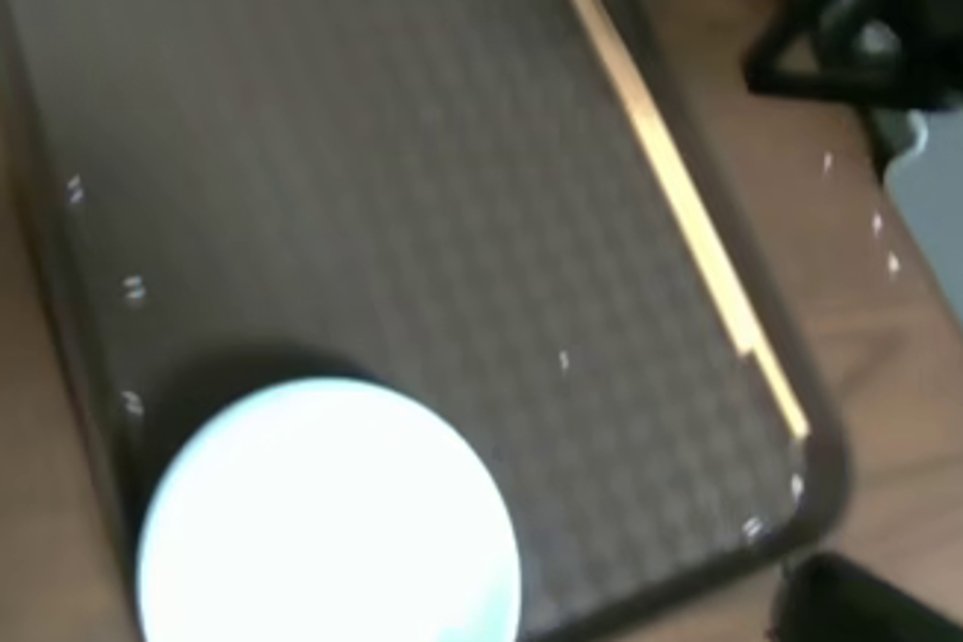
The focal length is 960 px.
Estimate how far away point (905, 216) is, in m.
0.485
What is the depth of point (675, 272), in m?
0.432
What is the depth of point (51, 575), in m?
0.319
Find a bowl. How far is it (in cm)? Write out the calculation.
Position in the image: (328, 561)
Edge pixels: (136, 586), (519, 586)
Size in the image = 519 - 136 = 383 px
True size ≈ 12.1 cm
Distance = focal length × true size / size in the image = 960 × 12.1 / 383 = 30.3 cm
